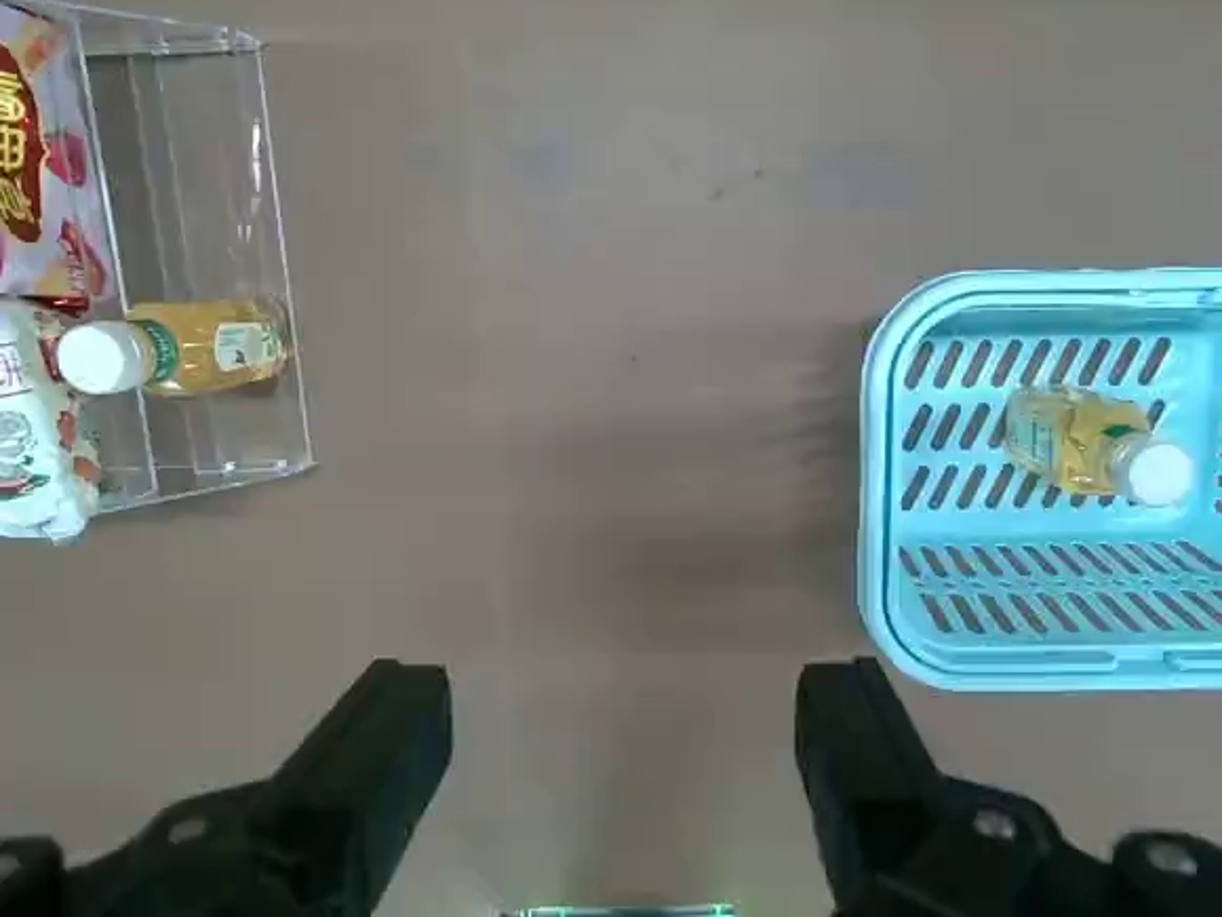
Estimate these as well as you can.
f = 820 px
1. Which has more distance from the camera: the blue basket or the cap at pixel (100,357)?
the blue basket
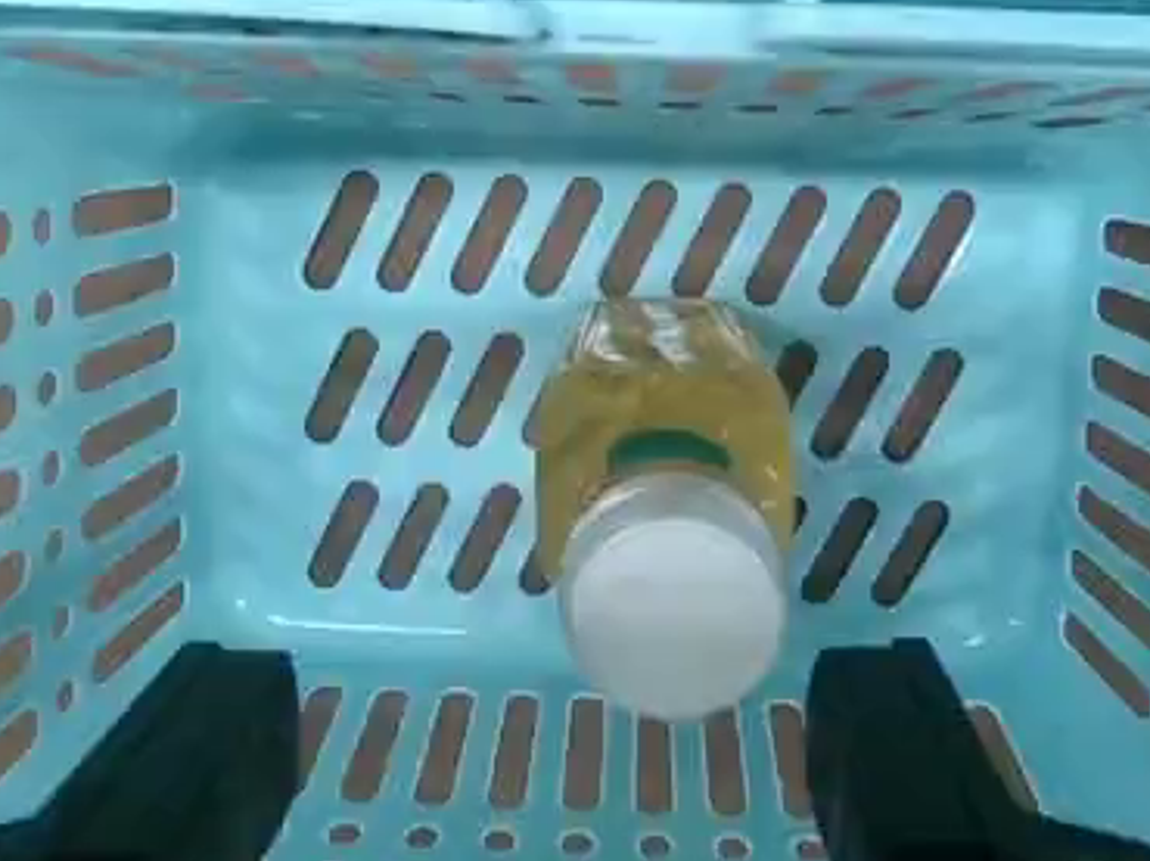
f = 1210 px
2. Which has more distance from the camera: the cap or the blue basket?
the blue basket
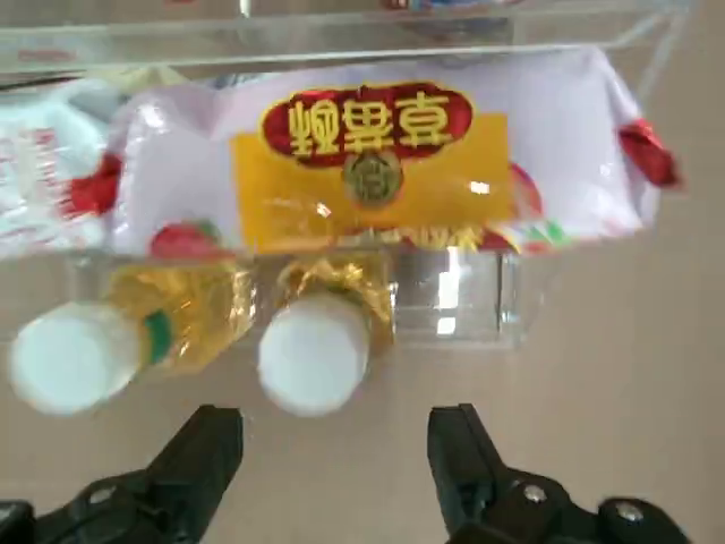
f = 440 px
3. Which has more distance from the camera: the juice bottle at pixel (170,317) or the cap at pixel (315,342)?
the juice bottle
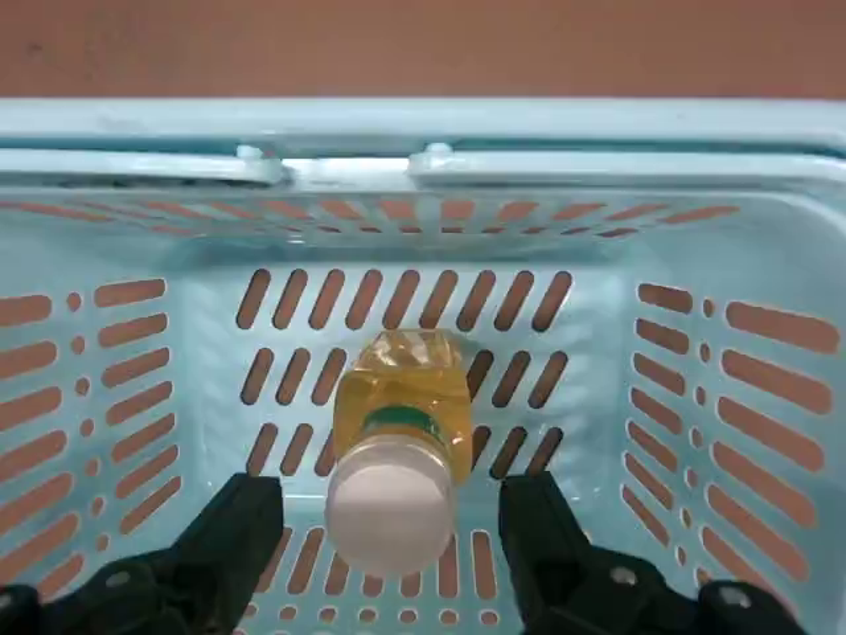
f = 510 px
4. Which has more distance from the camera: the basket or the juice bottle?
the basket
